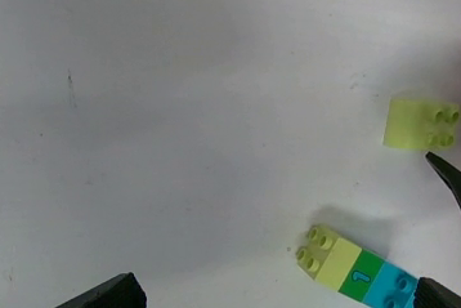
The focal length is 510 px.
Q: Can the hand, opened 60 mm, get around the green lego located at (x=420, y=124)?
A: yep
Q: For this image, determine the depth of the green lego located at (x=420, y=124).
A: 331 mm
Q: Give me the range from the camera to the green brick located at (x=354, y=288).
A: 321 mm
